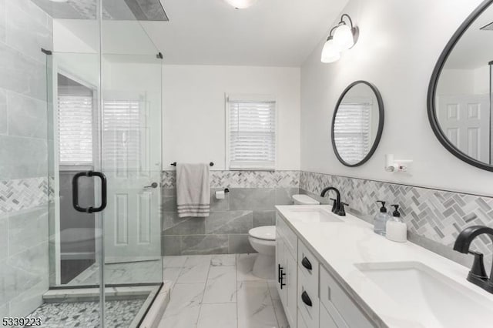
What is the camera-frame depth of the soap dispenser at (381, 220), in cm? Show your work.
Opposite edges: (383, 200), (379, 234)
Physical size parallel to the image plane ≈ 18.1 cm
Size in pixels = sqrt((383 - 379)^2 + (234 - 200)^2) = 34 px
Focal length ≈ 210 px
Distance = focal length * physical size / size in pixels = 210 * 18.1 / 34 = 111.8 cm
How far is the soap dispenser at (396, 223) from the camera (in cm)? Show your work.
Opposite edges: (396, 204), (396, 241)
Physical size parallel to the image plane ≈ 18.2 cm
Size in pixels = 241 - 204 = 37 px
Distance = focal length * physical size / size in pixels = 210 * 18.2 / 37 = 103.3 cm
